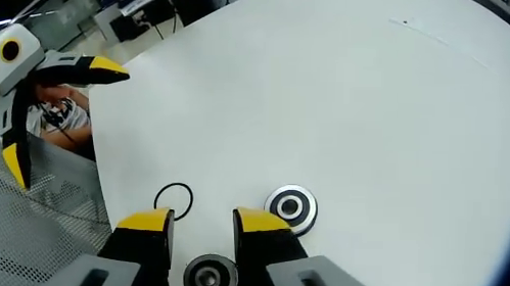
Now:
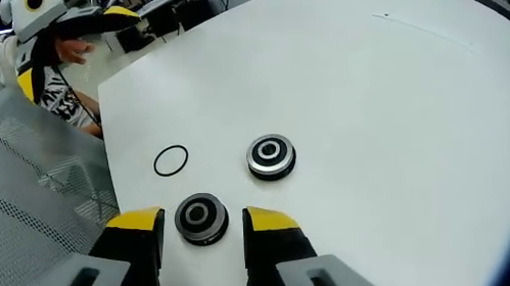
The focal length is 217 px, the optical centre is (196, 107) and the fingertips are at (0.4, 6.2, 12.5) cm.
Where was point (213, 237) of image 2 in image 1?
out of view
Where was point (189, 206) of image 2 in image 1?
[198, 270]
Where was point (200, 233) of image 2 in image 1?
out of view
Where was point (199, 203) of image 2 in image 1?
[209, 267]
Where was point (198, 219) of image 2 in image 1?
[210, 285]
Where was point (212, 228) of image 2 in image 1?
out of view
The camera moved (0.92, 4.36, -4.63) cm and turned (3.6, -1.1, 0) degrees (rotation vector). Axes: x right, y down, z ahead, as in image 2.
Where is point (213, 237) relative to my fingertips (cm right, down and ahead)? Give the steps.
Match in image 1: out of view, so can't triangulate
Estimated depth: about 14.1 cm
Right of the camera: about 1.2 cm
Down from the camera: about 9.7 cm
From the fingertips = (right, down, depth) - fingertips = (1.2, 9.7, 14.1) - (0.4, 6.2, 12.5) = (0.8, 3.5, 1.6) cm
If I closed now, would that point be between the fingertips? no
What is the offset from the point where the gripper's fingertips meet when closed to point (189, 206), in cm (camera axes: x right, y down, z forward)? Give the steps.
Match in image 1: (198, 270)
Lens distortion: too large to triangulate
Estimated depth: about 16.3 cm
Right of the camera: about -0.6 cm
Down from the camera: about 8.1 cm
From the fingertips = (right, down, depth) - fingertips = (-0.6, 8.1, 16.3) - (0.4, 6.2, 12.5) = (-1.0, 1.9, 3.8) cm
If I closed now, would that point be between the fingertips? no
